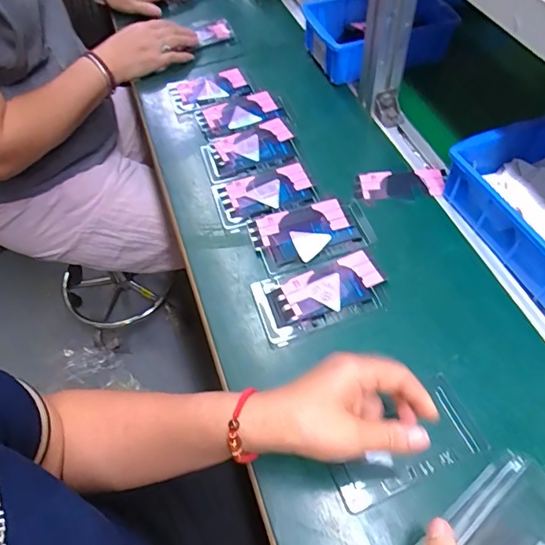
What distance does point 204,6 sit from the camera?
2.824 ft

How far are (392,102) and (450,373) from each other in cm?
37.6

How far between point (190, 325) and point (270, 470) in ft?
2.863

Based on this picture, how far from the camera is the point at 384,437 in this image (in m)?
0.309

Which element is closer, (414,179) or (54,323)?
(414,179)

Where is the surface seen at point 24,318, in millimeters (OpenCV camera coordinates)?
(-727, 135, 1307)

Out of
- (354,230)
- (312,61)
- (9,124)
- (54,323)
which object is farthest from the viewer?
(54,323)

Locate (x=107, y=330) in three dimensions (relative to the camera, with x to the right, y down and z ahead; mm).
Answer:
(-440, 154, 1192)

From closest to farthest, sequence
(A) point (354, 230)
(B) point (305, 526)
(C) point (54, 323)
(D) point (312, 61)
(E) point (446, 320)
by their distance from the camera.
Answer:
1. (B) point (305, 526)
2. (E) point (446, 320)
3. (A) point (354, 230)
4. (D) point (312, 61)
5. (C) point (54, 323)

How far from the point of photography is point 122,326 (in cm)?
118.8

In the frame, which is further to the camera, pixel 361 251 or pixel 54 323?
pixel 54 323

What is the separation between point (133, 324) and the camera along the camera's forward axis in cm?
119.3

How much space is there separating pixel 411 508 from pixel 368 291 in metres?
0.198

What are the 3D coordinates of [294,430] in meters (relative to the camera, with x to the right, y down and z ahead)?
(0.015, 0.108, 0.305)

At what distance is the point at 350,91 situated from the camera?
0.666m

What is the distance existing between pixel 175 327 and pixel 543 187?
942mm

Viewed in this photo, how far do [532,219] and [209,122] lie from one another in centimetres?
42.2

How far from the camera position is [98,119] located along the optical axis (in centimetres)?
76.0

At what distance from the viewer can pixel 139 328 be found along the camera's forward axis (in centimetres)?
120.7

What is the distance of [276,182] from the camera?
1.801 feet

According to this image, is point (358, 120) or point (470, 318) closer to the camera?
point (470, 318)

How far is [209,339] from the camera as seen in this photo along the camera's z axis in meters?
0.440

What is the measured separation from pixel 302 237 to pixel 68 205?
0.471m
